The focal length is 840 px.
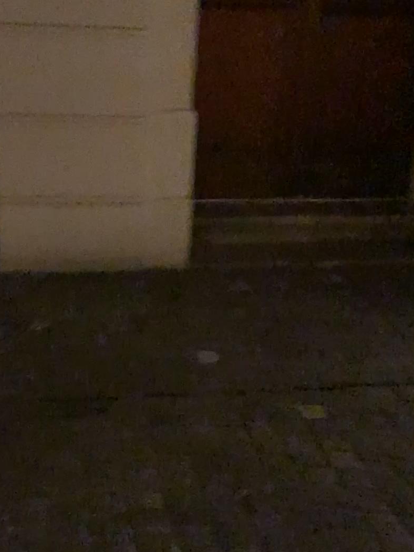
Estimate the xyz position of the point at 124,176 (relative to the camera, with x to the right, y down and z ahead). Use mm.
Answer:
(-386, -463, 3915)

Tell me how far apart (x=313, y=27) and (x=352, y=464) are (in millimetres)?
2672

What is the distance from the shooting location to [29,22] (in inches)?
141

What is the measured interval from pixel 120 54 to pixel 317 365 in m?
1.62

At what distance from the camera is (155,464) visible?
251 centimetres

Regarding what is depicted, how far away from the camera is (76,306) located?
3616mm

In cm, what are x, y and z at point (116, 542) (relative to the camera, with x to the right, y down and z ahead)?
(-23, 68, 211)

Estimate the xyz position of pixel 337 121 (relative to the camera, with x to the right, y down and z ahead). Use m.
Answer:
(0.71, -0.85, 4.71)

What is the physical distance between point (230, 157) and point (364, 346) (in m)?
1.55

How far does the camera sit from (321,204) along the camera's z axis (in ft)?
15.8

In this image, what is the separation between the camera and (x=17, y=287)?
148 inches

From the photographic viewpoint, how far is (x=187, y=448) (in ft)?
8.57

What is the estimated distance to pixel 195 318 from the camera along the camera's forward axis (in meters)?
3.59

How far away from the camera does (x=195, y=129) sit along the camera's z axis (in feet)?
14.8

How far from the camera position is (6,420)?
8.88 ft
